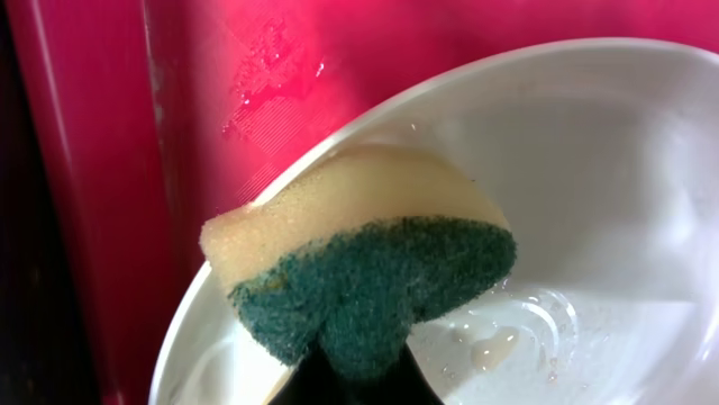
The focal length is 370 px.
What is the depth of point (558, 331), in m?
0.11
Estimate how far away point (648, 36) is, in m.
0.09
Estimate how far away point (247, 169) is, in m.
0.08
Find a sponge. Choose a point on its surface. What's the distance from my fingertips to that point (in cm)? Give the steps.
Where the fingertips would meet: at (356, 332), depth ≈ 9.5 cm
Sponge: at (378, 243), depth ≈ 6.2 cm
Forward = object depth - fingertip depth = 6.2 - 9.5 = -3.3 cm
Right of the fingertips ≈ 0.4 cm
Down from the fingertips ≈ -2.7 cm
Total distance = √(forward² + right² + down²) = √((-3.3)² + 0.4² + (-2.7)²) = 4.3 cm
